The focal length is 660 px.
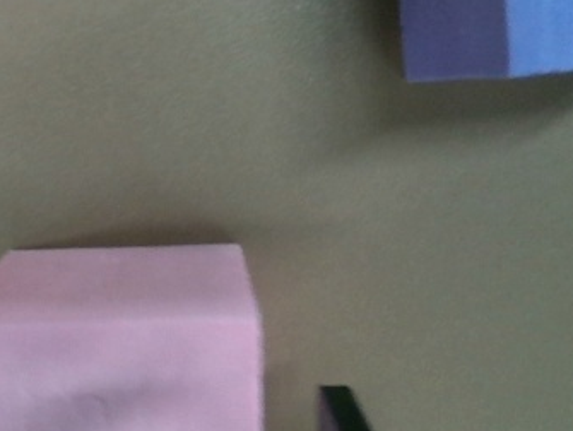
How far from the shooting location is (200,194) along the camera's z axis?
6.97 inches

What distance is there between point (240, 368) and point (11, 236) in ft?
0.282

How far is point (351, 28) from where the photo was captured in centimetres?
17.4

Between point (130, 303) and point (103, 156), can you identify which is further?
point (103, 156)

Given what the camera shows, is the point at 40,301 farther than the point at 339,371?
No

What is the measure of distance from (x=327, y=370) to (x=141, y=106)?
8.9 cm

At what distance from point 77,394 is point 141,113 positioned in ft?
0.260

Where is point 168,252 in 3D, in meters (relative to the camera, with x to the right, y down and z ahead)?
(-0.031, 0.010, 0.172)

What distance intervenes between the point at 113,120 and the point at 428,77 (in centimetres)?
8.0

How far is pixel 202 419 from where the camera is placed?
122 mm

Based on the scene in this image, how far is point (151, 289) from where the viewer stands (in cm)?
13.6

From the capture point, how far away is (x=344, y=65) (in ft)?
0.576

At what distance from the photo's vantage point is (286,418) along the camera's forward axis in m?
0.192

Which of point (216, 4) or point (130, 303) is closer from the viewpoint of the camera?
point (130, 303)

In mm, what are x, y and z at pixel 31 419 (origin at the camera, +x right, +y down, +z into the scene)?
(-47, 37, 118)

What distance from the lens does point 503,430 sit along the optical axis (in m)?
0.201

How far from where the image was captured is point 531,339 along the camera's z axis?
19.7 cm
